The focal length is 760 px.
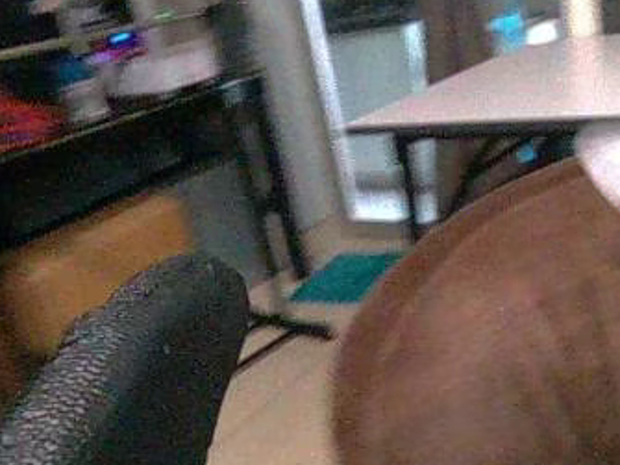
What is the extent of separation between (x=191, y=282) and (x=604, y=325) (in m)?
0.702

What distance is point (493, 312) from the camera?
732 millimetres

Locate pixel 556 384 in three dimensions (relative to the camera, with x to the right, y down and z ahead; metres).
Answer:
(0.246, 0.152, 0.727)

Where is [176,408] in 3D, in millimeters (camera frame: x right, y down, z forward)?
(-13, 18, 78)

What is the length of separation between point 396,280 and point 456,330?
88 millimetres

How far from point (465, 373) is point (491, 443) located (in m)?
0.077

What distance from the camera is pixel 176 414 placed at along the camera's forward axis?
7.8 centimetres

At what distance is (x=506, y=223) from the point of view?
761 mm

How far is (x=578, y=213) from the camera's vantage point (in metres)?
0.743

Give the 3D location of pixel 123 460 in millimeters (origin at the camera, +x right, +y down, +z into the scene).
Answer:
(-16, 20, 69)

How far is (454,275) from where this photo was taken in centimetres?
74.7

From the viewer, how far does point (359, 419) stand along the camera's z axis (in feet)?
2.402

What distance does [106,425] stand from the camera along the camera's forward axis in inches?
2.64

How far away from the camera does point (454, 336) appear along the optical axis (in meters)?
0.728

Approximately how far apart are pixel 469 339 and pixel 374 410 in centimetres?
11.4

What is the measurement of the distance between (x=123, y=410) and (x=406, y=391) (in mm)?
675

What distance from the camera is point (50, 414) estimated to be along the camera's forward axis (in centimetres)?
6.6
